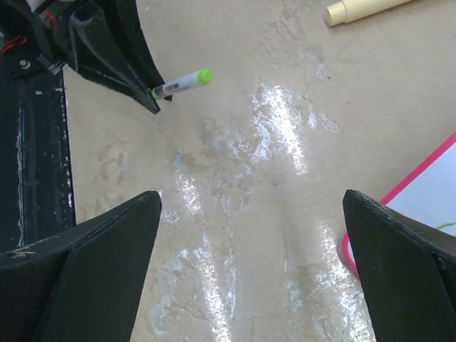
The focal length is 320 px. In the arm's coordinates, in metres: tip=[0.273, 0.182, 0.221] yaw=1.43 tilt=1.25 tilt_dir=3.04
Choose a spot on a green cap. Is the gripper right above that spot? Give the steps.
Green cap: at (204, 76)
Going straight down, the gripper lands at: (276, 245)
Gap right in the picture: about -0.038 m
Gap up in the picture: about 0.095 m
Picture right, in the arm's axes = (cos(yaw), sin(yaw)) = (cos(1.43), sin(1.43)) = (0.140, 0.990)
Picture up, in the arm's axes = (-sin(yaw), cos(yaw)) = (-0.990, 0.140)
Move = gap right * picture right + gap up * picture up = -0.038 * (0.140, 0.990) + 0.095 * (-0.990, 0.140) = (-0.099, -0.024) m
Goal = tip + move = (0.273, 0.182) + (-0.099, -0.024) = (0.174, 0.158) m
Distance to move = sqrt((-0.099)^2 + (-0.024)^2) = 0.102 m
Lined up (within 0.02 m)? 0.102 >= 0.02, so no
